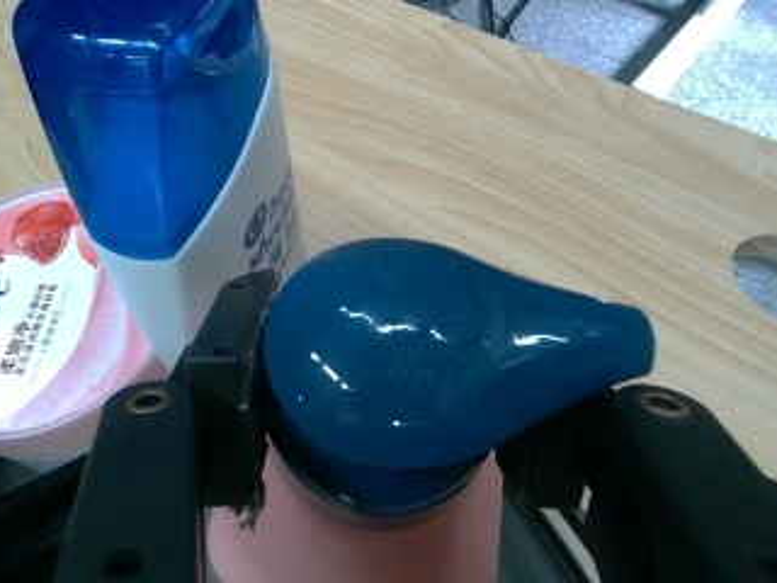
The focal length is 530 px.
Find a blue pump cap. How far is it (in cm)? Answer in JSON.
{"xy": [413, 353], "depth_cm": 6.8}
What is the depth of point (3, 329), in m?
0.163
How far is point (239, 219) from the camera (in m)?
0.106
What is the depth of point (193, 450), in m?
0.063
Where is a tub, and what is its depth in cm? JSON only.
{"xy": [6, 329], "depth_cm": 16.3}
